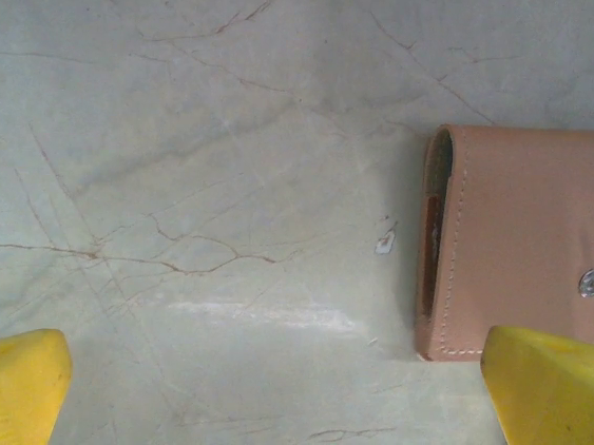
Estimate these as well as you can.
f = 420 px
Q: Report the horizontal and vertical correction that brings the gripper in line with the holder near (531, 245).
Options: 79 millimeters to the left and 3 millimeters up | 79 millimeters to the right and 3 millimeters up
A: 79 millimeters to the right and 3 millimeters up
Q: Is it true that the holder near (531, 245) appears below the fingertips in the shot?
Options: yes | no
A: no
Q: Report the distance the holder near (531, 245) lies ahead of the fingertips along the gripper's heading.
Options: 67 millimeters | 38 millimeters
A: 38 millimeters
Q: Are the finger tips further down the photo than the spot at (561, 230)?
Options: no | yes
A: yes
